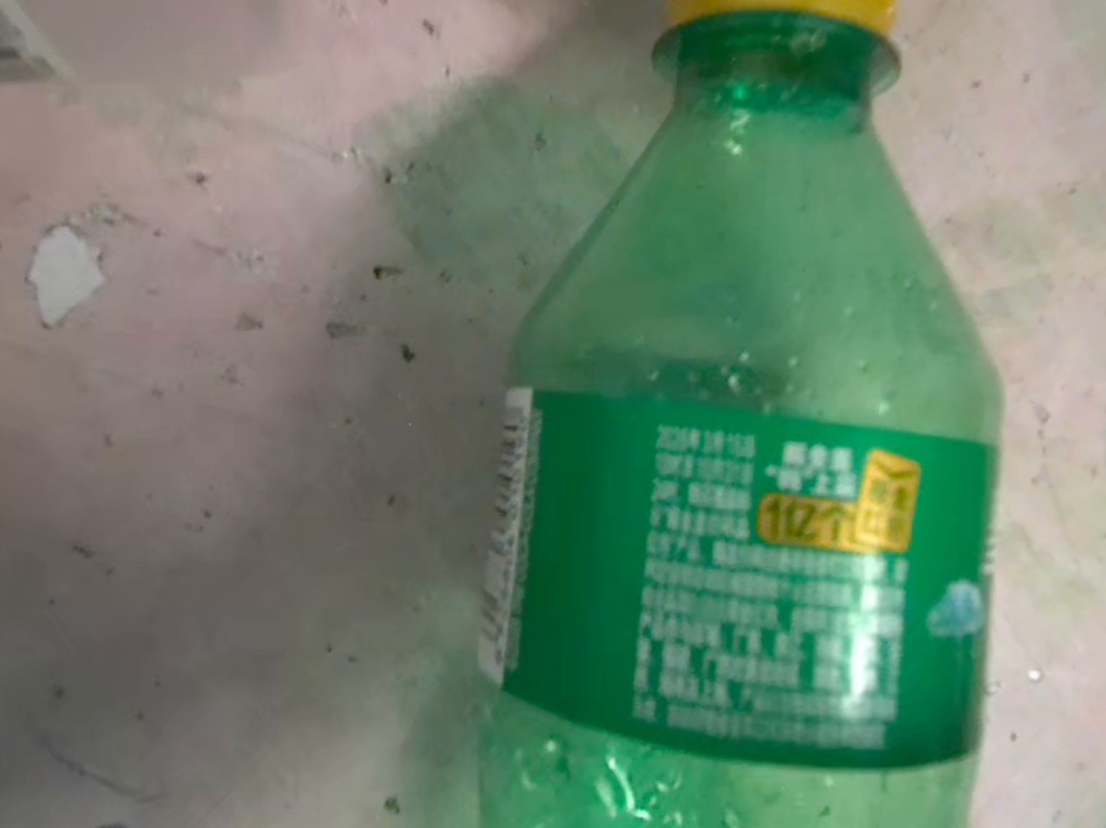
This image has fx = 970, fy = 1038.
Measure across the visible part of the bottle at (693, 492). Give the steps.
True span: about 5.3 cm
Edge pixels: (504, 480), (989, 513)
Span in the image = sqrt((989 - 504)^2 + (513 - 480)^2) = 486 px
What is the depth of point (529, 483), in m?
0.109
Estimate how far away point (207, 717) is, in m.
0.138
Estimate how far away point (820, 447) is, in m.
0.097
